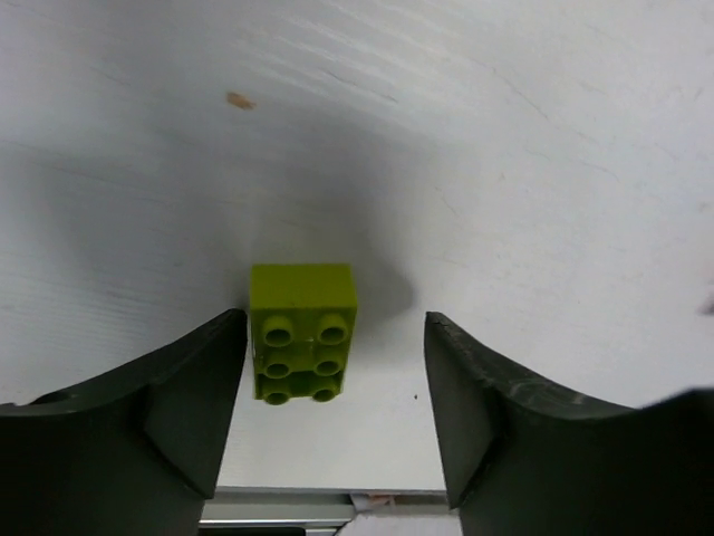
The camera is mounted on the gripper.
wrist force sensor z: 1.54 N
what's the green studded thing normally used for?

building toy models

Could you estimate how much farther the spot at (451, 259) is from the camera than the spot at (189, 162)?

0.038 m

the depth at the yellow-green brick near (301, 332)?

0.132 m

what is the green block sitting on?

a scuffed white surface

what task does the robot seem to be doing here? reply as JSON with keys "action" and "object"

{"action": "grasp", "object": "green toy brick"}

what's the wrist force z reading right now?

1.54 N

